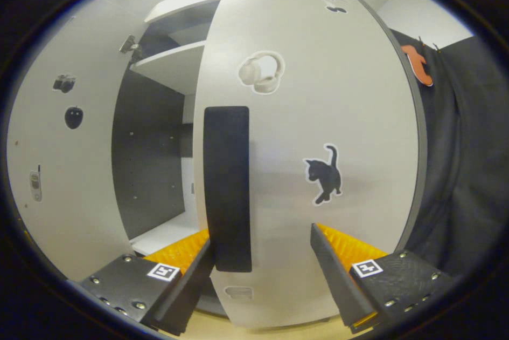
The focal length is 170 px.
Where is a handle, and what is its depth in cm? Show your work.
Location: (226, 190)
Edge pixels: (204, 189), (249, 189)
Size in the image = 249 - 204 = 45 px
Real size ≈ 3.2 cm
Depth = focal length * real size / size in the image = 170 * 3.2 / 45 = 12.1 cm
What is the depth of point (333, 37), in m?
0.136
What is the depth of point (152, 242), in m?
0.268
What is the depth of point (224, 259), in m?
0.116
